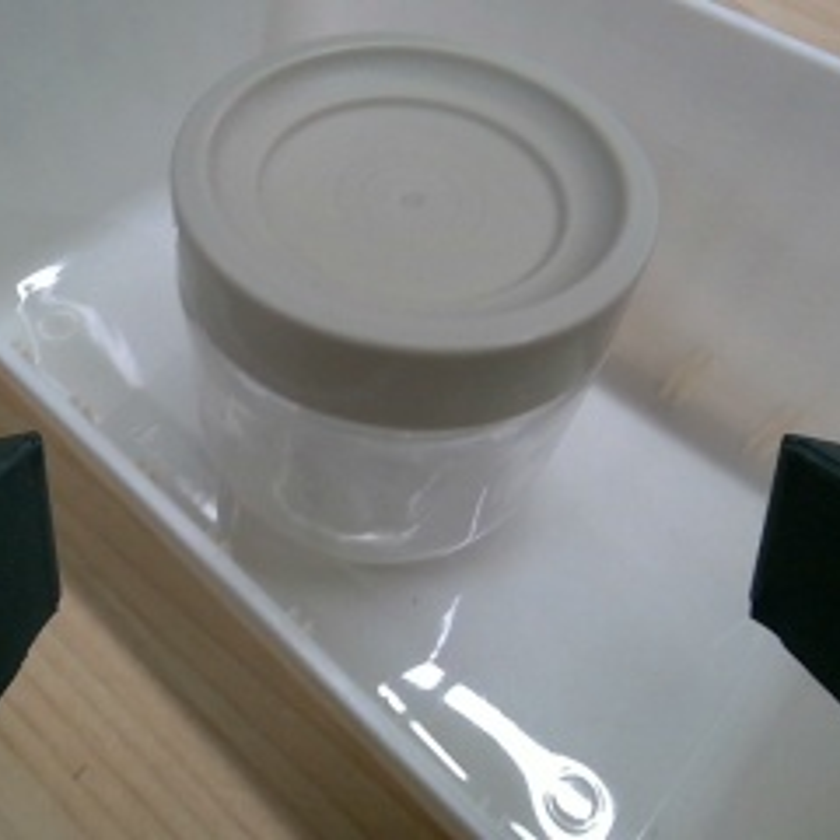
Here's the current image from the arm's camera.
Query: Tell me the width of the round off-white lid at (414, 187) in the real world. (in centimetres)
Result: 7.4 cm.
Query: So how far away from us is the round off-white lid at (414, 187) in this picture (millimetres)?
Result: 131 mm.
